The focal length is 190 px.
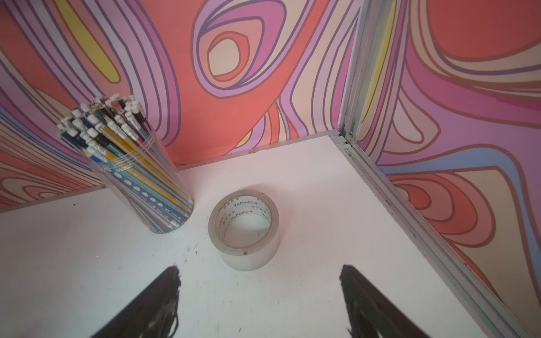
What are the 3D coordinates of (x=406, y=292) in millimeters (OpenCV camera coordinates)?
(172, 137, 224)

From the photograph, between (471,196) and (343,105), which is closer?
(471,196)

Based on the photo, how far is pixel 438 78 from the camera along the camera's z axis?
25.0 centimetres

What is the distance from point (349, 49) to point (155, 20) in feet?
1.113

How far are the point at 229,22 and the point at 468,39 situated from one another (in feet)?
1.017

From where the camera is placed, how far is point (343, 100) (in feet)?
1.384

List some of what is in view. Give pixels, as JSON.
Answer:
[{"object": "clear round cup", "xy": [140, 175]}]

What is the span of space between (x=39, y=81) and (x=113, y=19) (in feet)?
0.529

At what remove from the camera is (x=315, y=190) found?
337mm

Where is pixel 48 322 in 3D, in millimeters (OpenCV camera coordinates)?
(-274, 185, 243)

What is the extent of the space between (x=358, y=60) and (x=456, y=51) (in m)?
0.161

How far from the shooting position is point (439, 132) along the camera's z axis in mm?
264

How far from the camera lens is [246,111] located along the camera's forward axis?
402 millimetres

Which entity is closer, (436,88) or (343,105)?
(436,88)

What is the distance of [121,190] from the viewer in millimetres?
247

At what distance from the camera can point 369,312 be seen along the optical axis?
7.2 cm

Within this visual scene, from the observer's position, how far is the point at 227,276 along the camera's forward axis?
0.255 meters
